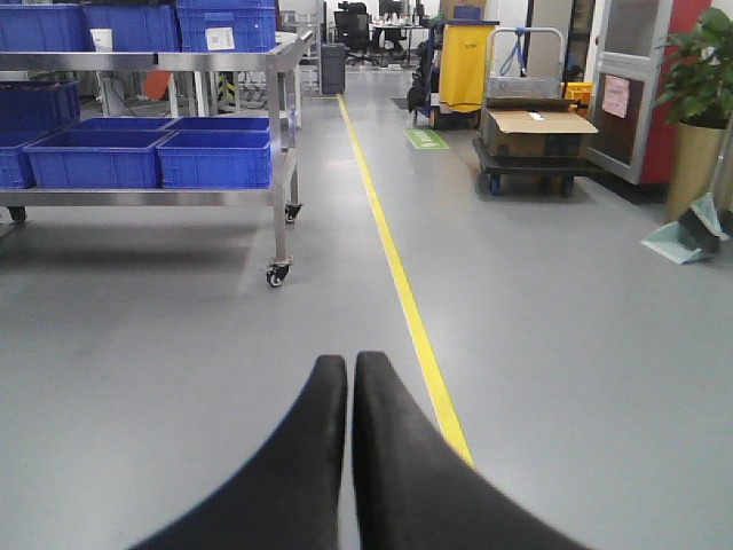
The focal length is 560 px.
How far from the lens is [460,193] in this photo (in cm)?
341.2

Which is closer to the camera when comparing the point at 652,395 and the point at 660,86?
the point at 652,395

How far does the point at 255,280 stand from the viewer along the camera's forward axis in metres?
2.296

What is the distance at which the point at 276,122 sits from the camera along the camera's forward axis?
6.669ft

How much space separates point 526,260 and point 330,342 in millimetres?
1088

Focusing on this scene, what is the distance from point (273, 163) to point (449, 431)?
1.151m

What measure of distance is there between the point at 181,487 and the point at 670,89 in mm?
2732

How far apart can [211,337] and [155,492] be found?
0.658m

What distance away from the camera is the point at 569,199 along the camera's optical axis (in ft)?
10.967

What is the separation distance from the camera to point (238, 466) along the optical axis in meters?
1.374

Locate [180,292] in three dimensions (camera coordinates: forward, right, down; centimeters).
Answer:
(219.2, -67.6, 16.4)

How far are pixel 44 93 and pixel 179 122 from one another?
533 millimetres

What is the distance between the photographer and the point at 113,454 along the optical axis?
140.7cm

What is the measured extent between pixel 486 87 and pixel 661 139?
46.98 inches

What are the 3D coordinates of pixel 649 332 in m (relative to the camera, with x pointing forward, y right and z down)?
(1.980, 1.019, 0.286)

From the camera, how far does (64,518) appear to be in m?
1.227

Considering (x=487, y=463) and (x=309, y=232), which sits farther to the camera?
(x=309, y=232)

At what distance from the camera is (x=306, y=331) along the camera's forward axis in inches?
76.46

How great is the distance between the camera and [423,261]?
248.9 cm

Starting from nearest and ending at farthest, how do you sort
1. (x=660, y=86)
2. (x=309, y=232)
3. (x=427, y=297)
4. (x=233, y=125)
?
(x=427, y=297) < (x=233, y=125) < (x=309, y=232) < (x=660, y=86)

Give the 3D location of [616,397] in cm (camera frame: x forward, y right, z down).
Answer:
(164.3, 75.0, 42.2)

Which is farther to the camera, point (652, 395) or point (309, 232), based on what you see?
point (309, 232)

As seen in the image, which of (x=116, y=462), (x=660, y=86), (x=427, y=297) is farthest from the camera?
(x=660, y=86)
